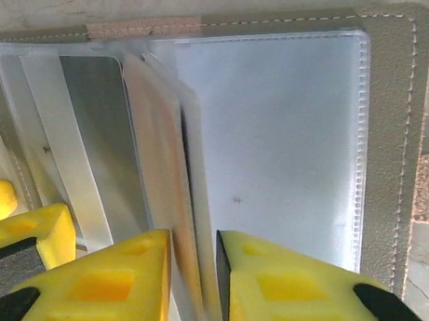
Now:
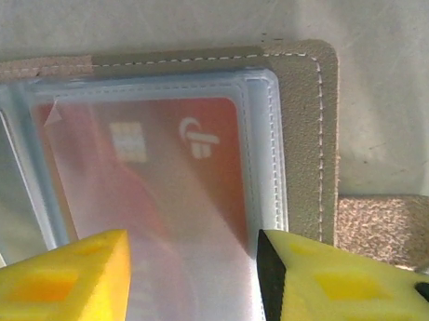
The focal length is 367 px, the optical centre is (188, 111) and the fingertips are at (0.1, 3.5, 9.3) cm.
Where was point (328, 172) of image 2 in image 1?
[414, 127]
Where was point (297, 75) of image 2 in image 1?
[392, 35]
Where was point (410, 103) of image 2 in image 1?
out of view
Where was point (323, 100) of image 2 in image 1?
[416, 59]
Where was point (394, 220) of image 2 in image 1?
out of view
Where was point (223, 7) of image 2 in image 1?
out of view
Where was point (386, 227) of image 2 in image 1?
out of view
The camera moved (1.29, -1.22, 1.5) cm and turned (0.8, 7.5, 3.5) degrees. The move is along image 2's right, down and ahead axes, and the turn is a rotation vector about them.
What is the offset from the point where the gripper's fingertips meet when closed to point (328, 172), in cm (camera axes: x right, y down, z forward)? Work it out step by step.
Match in image 1: (414, 127)
Lens distortion: small
Without the rotation = (414, 127) rotated by (-0.8, -7.5, -3.5) degrees = (353, 119)
Shift in y = 119 - 172 = -53 px
Pixels from centre = 119 - 111 = 8 px
Depth = (focal length · move down - pixels from centre · move ahead) / shift = (367 · (-1.22) - 8 · 1.5) / (-53) = (-447.74 - 12) / (-53) = -459.74 / (-53) = 8.7 cm
Right of the camera = (x - centre x) · depth / focal length = (328 - 188) · 8.7 / 367 = 3.3 cm
Down from the camera = (y - centre y) · depth / focal length = (172 - 111) · 8.7 / 367 = 1.4 cm
From the fingertips = (right, down, depth) - fingertips = (3.3, 1.4, 8.7) - (0.1, 3.5, 9.3) = (3.2, -2.1, -0.6) cm
If I closed now, would that point be between the fingertips? no
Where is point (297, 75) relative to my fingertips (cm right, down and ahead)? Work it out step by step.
Match in image 1: (392, 35)
Lens distortion: small
Without the rotation = (392, 35) rotated by (-0.8, -7.5, -3.5) degrees = (328, 35)
Shift in y = 35 - 75 = -40 px
Pixels from centre = 35 - 111 = -76 px
Depth = (focal length · move down - pixels from centre · move ahead) / shift = (367 · (-1.22) - (-76) · 1.5) / (-40) = (-447.74 - (-114)) / (-40) = -333.74 / (-40) = 8.3 cm
Right of the camera = (x - centre x) · depth / focal length = (297 - 188) · 8.3 / 367 = 2.5 cm
Down from the camera = (y - centre y) · depth / focal length = (75 - 111) · 8.3 / 367 = -0.8 cm
From the fingertips = (right, down, depth) - fingertips = (2.5, -0.8, 8.3) - (0.1, 3.5, 9.3) = (2.4, -4.3, -1.0) cm
If I closed now, would that point be between the fingertips? no
